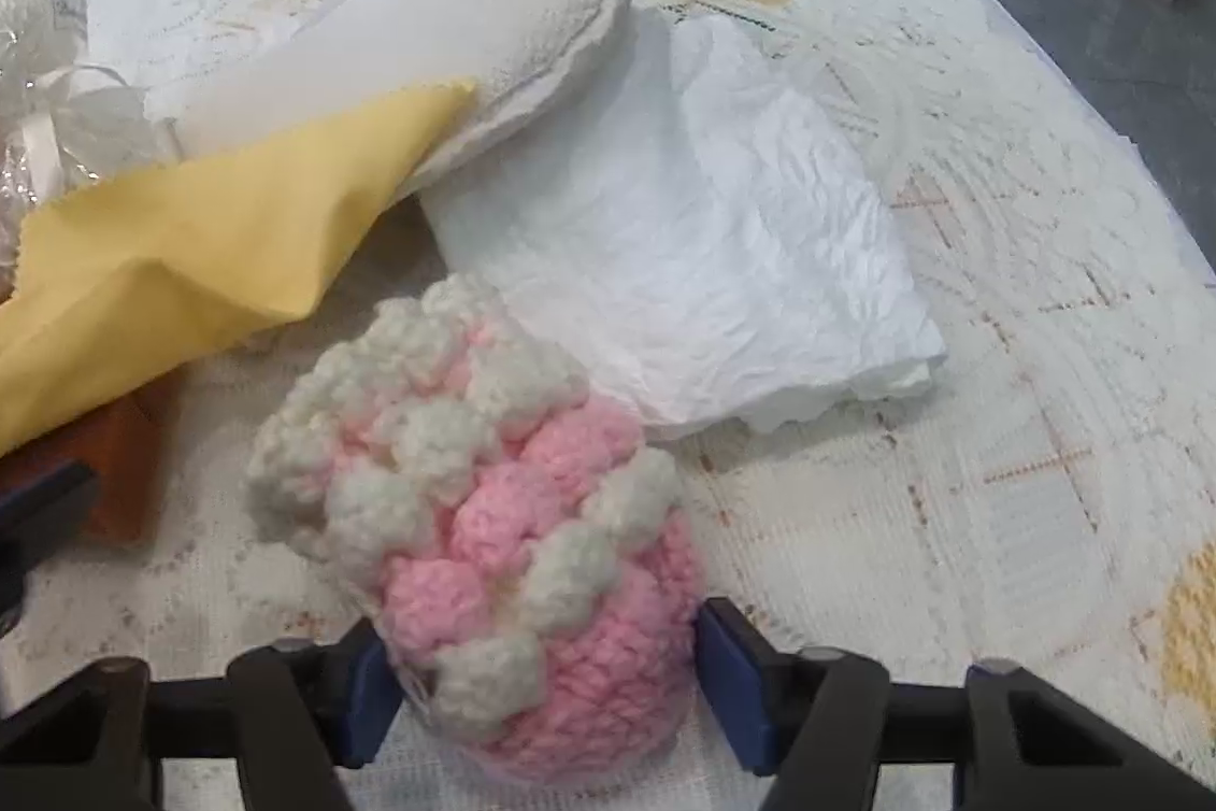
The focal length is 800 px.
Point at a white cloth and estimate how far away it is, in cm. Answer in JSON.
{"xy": [688, 225], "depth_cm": 18.5}
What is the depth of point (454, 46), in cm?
18.4
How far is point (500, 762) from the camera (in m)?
0.108
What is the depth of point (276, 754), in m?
0.072
